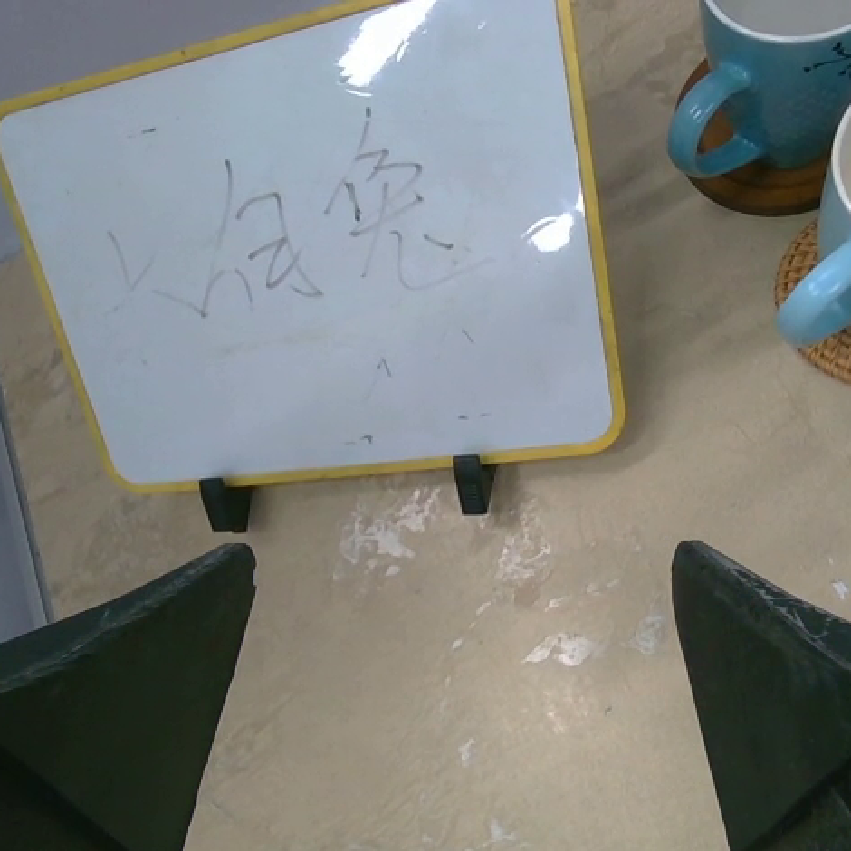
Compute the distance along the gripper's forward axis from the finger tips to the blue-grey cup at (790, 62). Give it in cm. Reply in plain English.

The forward distance from the fingertips along the tool axis to the blue-grey cup at (790, 62) is 21.3 centimetres.

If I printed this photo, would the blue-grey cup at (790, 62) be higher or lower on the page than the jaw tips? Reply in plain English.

In the photo, the blue-grey cup at (790, 62) appears higher than the jaw tips.

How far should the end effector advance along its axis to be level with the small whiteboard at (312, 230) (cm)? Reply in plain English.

Depth-wise, along the approach, the small whiteboard lies in front of the fingers by 21.6 centimetres.

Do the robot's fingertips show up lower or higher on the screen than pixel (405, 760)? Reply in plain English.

The robot's fingertips are higher in the photo.

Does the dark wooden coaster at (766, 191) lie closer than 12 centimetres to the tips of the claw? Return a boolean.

False

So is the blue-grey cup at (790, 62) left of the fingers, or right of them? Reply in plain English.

With respect to the fingers, the blue-grey cup at (790, 62) is located on the right.

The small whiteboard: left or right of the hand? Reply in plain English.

In this image, the small whiteboard sits on the gripper's left.

